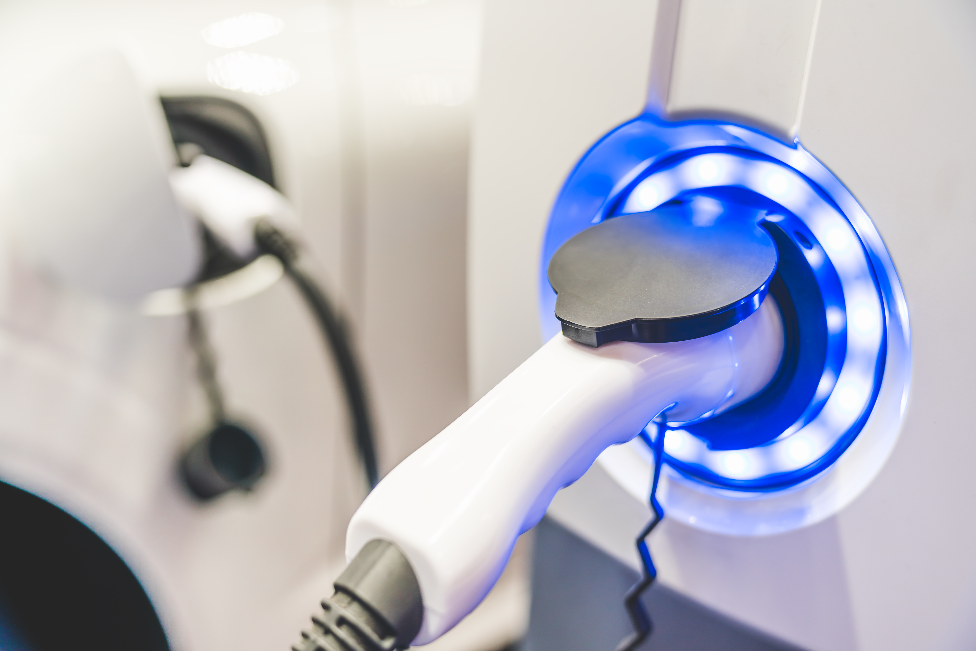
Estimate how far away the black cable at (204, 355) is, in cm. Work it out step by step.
Edge pixels: (186, 287), (220, 423)
Real size ≈ 12.6 cm
Apparent size = √((220 - 186)² + (423 - 287)²) = 140 px
Focal length ≈ 1110 px
Depth = focal length × real size / apparent size = 1110 × 12.6 / 140 = 99.9 cm
